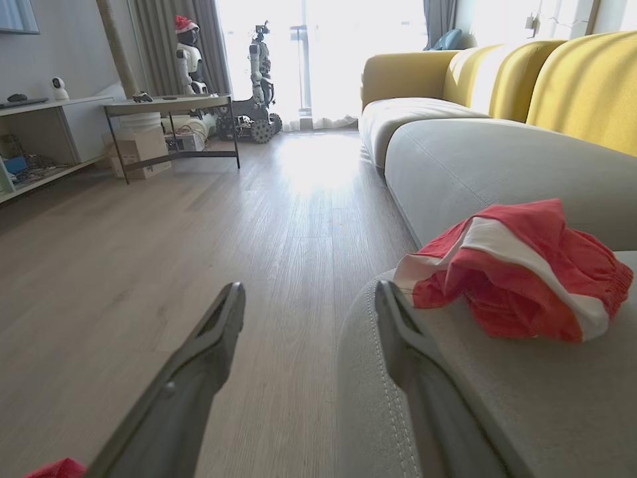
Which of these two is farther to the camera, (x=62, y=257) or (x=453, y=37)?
(x=453, y=37)

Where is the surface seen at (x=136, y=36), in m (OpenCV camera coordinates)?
(-1.673, -1.864, 2.938)

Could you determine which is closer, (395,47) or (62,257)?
(62,257)

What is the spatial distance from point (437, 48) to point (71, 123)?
9.685ft

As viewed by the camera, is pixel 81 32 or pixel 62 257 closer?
pixel 62 257

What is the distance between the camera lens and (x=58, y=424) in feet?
2.028

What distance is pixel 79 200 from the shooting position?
1.840 meters

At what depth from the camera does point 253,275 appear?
1.064m

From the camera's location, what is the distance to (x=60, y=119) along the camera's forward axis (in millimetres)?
1739

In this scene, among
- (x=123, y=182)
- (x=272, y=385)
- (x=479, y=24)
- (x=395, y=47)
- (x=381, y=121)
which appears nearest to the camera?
(x=272, y=385)

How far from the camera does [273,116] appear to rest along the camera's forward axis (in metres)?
3.327

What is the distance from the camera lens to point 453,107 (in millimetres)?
1747

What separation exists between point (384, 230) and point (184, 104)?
4.546 feet

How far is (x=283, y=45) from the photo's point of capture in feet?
10.919

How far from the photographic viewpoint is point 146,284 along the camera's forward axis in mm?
1049

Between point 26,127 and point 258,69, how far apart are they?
1821mm

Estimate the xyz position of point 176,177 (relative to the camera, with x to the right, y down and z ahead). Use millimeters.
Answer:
(-945, -405, 2164)

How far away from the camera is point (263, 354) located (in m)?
0.767

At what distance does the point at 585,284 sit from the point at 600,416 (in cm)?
9.0

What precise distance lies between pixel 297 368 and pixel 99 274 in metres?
0.830

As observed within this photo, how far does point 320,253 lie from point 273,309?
0.327 metres

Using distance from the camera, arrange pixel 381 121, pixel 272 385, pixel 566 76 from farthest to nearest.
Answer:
pixel 381 121 > pixel 566 76 > pixel 272 385

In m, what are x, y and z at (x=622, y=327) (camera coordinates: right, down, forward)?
(0.266, 0.078, 0.292)
